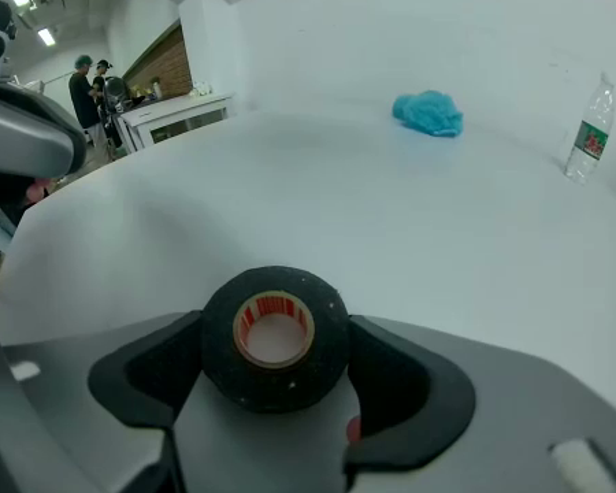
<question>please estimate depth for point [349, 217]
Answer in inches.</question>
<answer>Its depth is about 7.1 inches.</answer>
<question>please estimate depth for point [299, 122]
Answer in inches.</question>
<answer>Its depth is about 15.6 inches.</answer>
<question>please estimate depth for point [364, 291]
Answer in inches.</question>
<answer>Its depth is about 5.2 inches.</answer>
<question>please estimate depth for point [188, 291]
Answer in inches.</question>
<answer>Its depth is about 5.0 inches.</answer>
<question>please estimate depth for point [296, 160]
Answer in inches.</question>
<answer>Its depth is about 10.2 inches.</answer>
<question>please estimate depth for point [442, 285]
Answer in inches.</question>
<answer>Its depth is about 5.2 inches.</answer>
